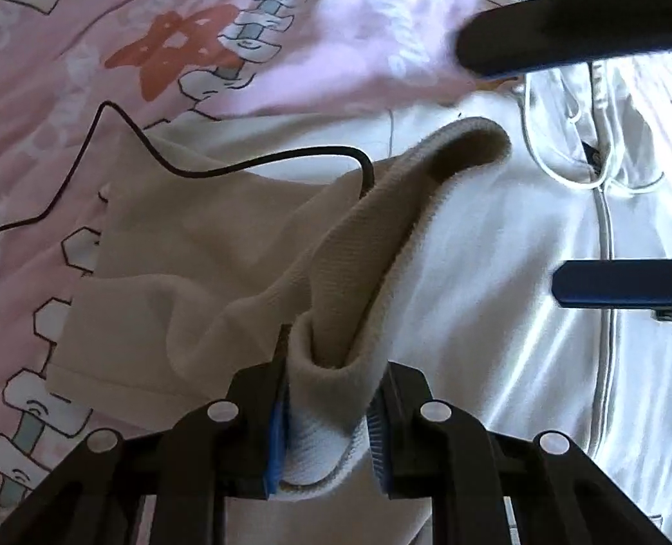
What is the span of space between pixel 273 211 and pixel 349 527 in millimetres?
226

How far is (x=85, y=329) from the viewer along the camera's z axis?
0.23 m

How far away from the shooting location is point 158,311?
233 millimetres

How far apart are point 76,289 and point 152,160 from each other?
0.11 meters

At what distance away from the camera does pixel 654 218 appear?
0.37 m

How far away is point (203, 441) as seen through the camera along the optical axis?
6.8cm

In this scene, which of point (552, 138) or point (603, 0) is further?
point (552, 138)

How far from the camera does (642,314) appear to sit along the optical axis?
0.32 m

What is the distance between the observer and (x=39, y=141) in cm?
27.0

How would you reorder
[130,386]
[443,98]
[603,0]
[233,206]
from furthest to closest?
[443,98] → [233,206] → [130,386] → [603,0]

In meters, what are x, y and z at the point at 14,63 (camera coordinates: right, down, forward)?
(-0.346, -0.216, 0.272)

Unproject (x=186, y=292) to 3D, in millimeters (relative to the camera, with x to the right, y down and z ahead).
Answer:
(-94, 14, 238)

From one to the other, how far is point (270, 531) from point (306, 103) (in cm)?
33.9

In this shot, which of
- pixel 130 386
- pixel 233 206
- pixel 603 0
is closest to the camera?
pixel 603 0

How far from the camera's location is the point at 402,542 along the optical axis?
0.712 ft

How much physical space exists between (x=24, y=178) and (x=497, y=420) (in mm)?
435

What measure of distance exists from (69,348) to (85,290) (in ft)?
0.14

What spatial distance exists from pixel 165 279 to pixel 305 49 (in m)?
0.27

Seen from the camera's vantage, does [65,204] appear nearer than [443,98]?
Yes

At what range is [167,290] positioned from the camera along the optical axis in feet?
0.78

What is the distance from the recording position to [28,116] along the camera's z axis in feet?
0.90

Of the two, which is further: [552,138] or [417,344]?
[552,138]

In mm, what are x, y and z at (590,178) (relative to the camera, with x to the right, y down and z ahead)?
(284, -98, 364)
